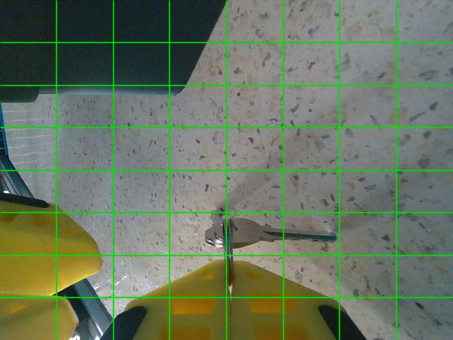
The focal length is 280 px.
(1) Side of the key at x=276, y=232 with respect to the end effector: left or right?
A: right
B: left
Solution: A
